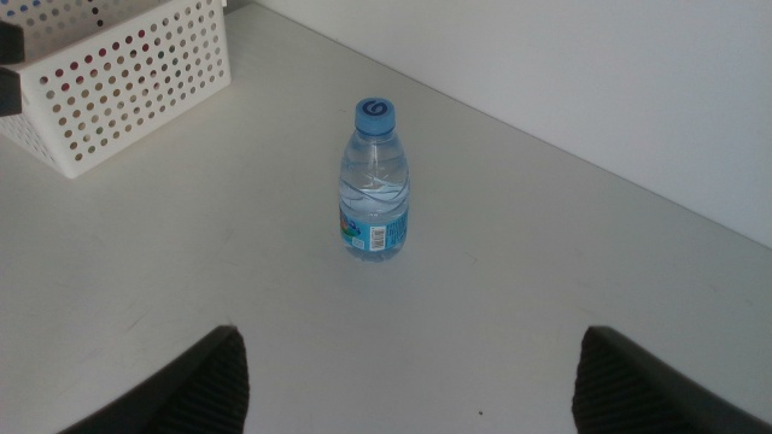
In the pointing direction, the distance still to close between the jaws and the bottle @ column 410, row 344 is 31 centimetres.
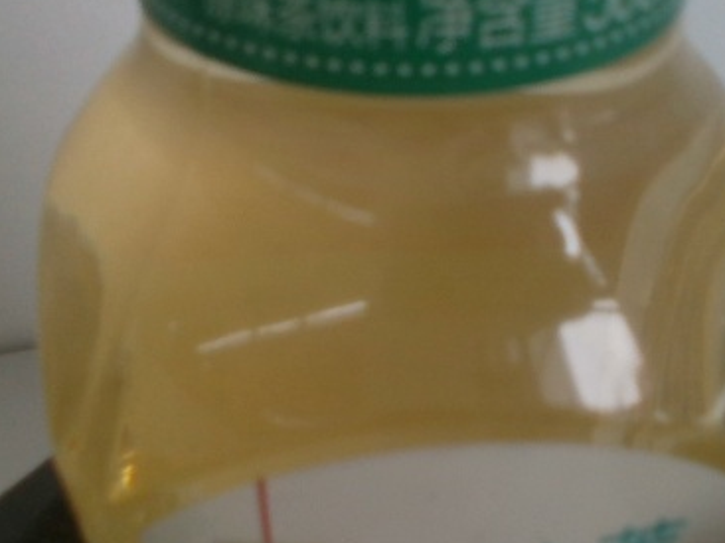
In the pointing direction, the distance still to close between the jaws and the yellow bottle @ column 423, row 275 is 13 centimetres.
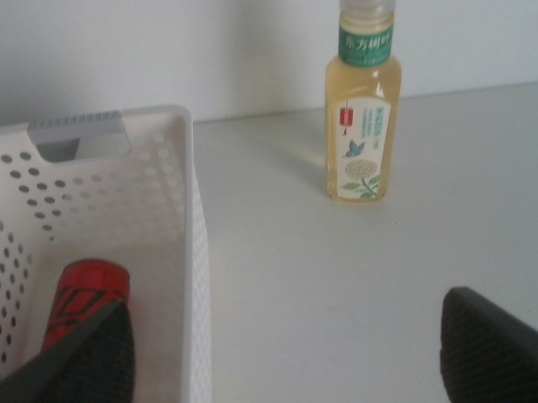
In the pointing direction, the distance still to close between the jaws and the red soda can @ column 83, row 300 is 24 centimetres.
